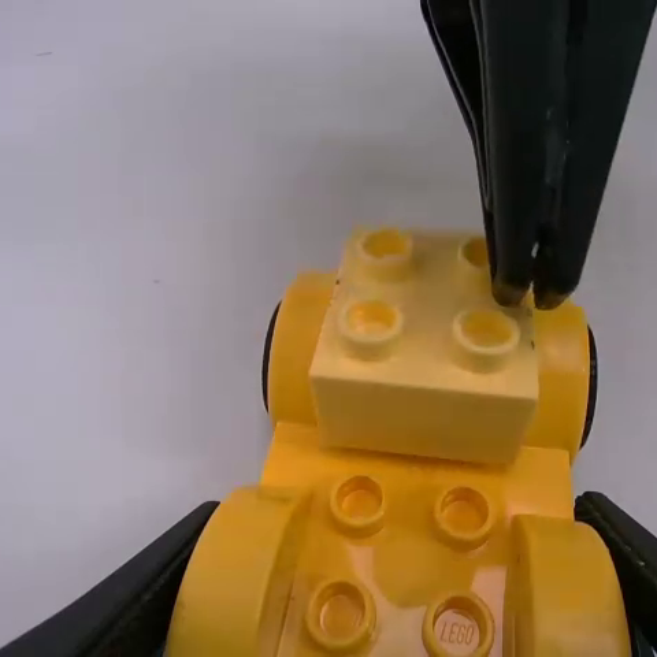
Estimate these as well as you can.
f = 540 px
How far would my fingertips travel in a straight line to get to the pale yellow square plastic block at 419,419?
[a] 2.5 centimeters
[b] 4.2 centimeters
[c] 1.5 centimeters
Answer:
[a]
